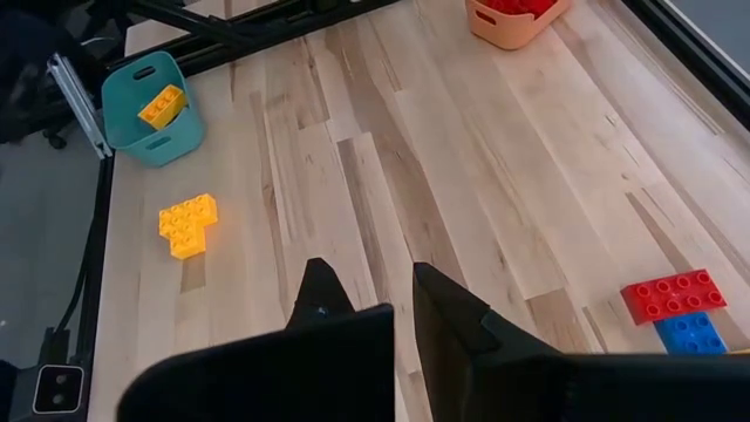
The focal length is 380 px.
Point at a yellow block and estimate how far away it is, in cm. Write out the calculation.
Location: (168, 104)
Edge pixels: (149, 122), (181, 90)
Size in the image = √((181 - 149)² + (122 - 90)²) = 45 px
True size ≈ 6.4 cm
Distance = focal length × true size / size in the image = 380 × 6.4 / 45 = 54.0 cm
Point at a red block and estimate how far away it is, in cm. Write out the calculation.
Location: (670, 297)
Edge pixels: (669, 277), (677, 315)
Size in the image = √((677 - 669)² + (315 - 277)²) = 39 px
True size ≈ 3.1 cm
Distance = focal length × true size / size in the image = 380 × 3.1 / 39 = 30.2 cm
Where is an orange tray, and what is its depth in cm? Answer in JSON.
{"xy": [509, 31], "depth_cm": 46.4}
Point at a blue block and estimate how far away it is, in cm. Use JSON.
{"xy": [688, 334], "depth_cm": 29.8}
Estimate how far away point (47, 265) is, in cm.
157.8
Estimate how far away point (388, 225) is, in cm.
41.1
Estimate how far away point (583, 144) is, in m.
0.409
